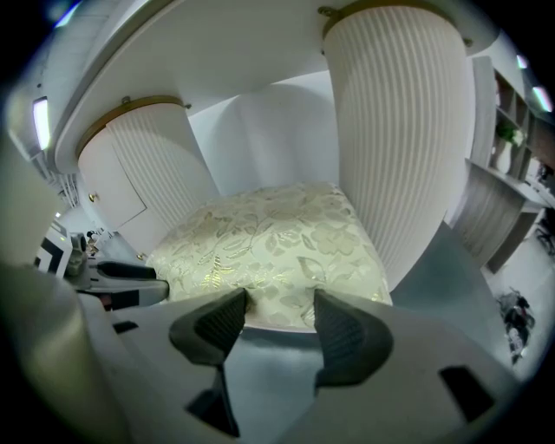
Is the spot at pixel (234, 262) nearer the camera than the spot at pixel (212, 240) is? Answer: yes
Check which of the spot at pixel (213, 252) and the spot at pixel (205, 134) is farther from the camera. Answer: the spot at pixel (205, 134)
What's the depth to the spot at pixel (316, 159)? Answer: 58.3 centimetres
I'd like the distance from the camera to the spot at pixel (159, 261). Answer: 14.8 centimetres
